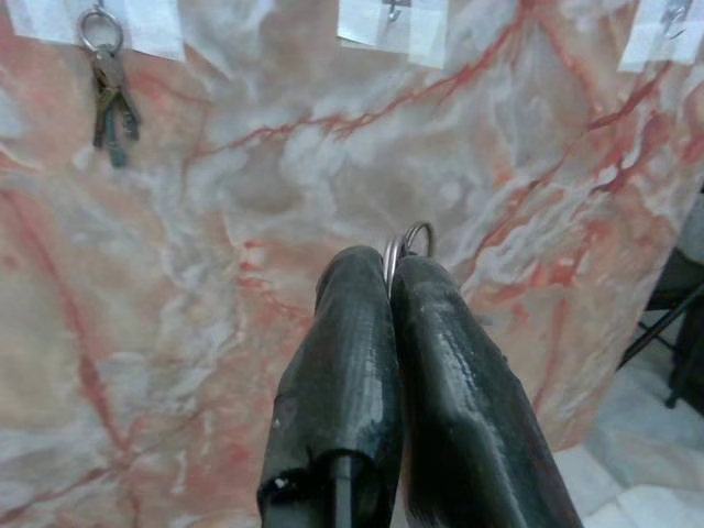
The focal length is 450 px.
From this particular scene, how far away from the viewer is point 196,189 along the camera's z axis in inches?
14.60

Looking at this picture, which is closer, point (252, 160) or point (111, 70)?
point (111, 70)

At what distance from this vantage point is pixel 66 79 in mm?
308

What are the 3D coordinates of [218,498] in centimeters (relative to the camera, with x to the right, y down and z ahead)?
(-16.5, 31.5, 56.4)

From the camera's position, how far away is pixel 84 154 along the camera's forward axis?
1.091ft

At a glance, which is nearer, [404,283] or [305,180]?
[404,283]

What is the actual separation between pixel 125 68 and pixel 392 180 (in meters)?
0.23

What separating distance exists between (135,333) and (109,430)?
12.8 centimetres

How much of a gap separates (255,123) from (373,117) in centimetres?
10.2

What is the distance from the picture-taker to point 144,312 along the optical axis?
40.9cm

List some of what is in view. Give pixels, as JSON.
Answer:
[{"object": "key ring", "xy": [409, 241]}]

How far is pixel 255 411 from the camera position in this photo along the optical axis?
511 millimetres

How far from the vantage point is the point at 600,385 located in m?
0.74

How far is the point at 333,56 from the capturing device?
0.36 m

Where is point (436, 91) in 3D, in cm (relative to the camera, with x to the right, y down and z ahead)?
(7.9, -14.3, 39.7)

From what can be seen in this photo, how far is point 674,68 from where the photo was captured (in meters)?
0.47

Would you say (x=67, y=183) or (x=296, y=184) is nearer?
(x=67, y=183)

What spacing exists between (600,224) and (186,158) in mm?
484
